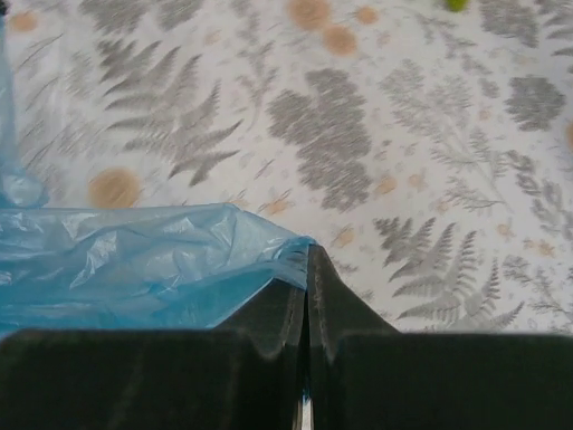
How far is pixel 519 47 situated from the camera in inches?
16.06

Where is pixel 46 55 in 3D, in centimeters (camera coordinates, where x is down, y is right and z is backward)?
(-13.7, -20.6, -38.1)

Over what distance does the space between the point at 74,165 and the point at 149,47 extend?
121mm

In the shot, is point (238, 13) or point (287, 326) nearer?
point (287, 326)

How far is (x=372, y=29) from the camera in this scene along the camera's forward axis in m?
0.402

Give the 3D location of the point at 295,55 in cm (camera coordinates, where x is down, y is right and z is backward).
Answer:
(-14.5, 0.8, -39.3)

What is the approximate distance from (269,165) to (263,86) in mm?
73

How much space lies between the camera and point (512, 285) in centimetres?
36.6

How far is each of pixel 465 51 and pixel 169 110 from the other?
28.0 cm

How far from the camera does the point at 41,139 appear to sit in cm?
36.8

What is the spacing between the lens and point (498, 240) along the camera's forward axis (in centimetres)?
37.2

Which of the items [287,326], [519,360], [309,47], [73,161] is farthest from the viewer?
[309,47]

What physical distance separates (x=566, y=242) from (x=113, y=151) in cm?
40.0

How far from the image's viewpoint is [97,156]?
36.7cm

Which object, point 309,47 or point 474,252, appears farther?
point 309,47

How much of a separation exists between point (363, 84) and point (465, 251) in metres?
0.173

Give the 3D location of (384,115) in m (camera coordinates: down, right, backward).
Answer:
(-0.089, 0.088, -0.387)

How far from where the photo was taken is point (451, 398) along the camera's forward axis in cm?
3.1

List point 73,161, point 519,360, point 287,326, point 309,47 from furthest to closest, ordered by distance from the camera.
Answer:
1. point 309,47
2. point 73,161
3. point 287,326
4. point 519,360

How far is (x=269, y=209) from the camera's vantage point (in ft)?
1.204

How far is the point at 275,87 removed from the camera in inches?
15.21

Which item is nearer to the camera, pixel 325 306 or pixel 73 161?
pixel 325 306

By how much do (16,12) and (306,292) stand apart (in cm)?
41.9
